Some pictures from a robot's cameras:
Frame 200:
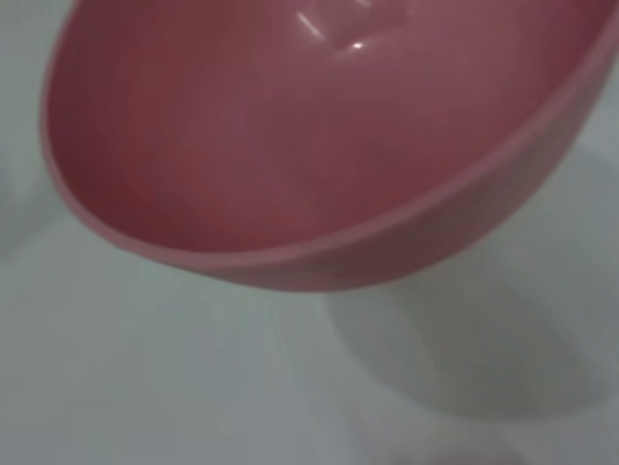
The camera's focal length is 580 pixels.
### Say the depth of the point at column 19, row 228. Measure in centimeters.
31.4 centimetres

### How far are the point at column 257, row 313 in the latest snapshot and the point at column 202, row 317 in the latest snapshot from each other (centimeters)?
2.6 centimetres

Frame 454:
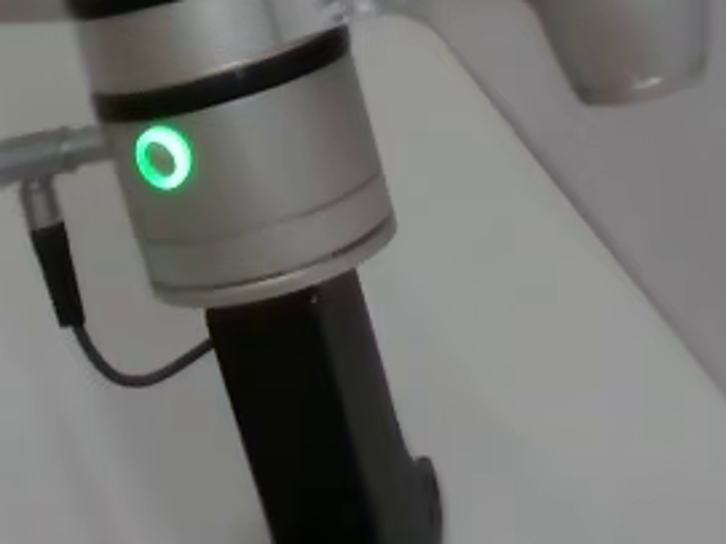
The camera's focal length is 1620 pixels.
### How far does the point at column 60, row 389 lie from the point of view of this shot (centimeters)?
61.2 centimetres

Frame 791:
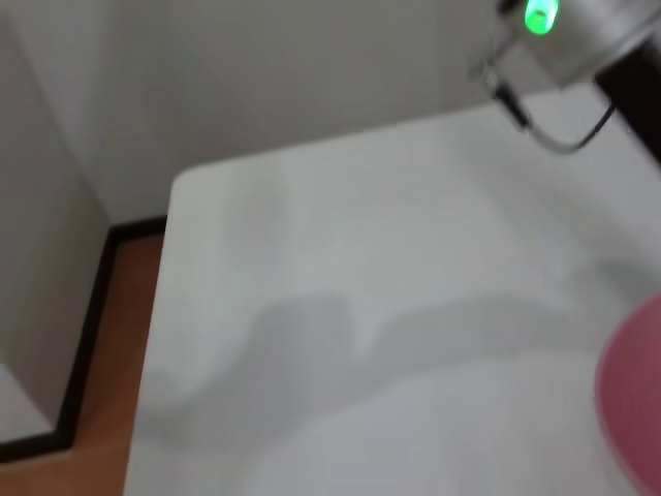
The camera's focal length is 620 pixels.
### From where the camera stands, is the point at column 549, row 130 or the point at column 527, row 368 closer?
the point at column 527, row 368

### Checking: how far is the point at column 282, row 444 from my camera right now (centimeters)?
40.3 centimetres

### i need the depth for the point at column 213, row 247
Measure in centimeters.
58.2 centimetres

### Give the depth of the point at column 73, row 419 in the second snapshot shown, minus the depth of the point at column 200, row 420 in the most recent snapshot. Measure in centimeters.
17.2 centimetres

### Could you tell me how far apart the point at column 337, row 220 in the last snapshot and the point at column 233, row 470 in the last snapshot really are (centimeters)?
25.9 centimetres

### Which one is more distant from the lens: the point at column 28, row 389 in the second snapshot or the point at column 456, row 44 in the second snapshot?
the point at column 456, row 44 in the second snapshot

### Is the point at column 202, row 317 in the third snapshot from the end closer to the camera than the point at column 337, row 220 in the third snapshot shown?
yes

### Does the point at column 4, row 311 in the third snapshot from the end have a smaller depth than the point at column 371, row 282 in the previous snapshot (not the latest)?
yes

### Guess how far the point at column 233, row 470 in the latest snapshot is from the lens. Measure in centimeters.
39.5 centimetres

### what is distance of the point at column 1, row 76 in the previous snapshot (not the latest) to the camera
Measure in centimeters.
75.8 centimetres

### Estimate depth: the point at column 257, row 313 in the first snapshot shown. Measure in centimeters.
27.0 centimetres

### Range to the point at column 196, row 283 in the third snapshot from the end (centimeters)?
28.3 centimetres

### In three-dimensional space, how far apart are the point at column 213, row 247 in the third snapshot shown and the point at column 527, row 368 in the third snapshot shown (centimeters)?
30.3 centimetres

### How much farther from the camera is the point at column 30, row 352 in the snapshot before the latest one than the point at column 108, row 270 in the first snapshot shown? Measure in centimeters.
33.0 centimetres

